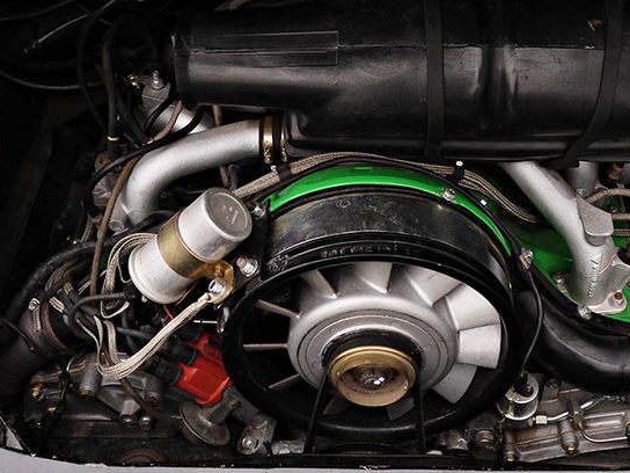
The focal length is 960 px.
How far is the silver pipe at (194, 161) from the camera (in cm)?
101.3
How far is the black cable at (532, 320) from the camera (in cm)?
93.3
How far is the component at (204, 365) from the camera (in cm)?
95.5
